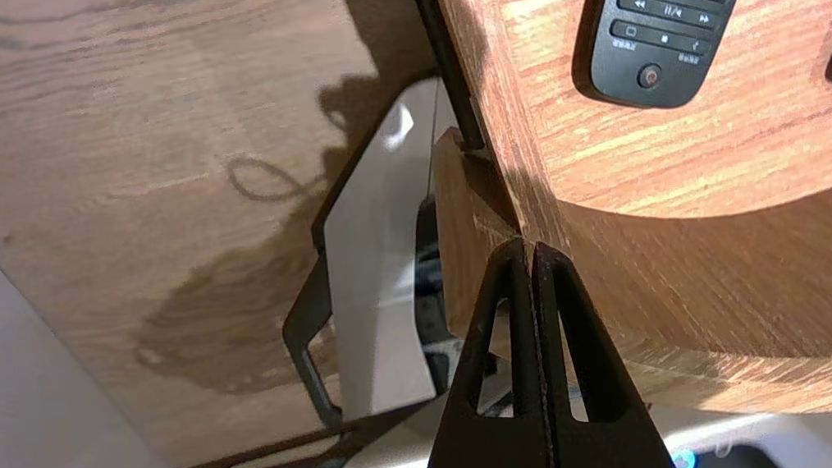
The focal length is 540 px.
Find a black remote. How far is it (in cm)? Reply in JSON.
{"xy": [665, 10], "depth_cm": 17.8}
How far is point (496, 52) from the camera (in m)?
0.129
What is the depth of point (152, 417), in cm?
91.5
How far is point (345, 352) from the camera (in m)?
0.595
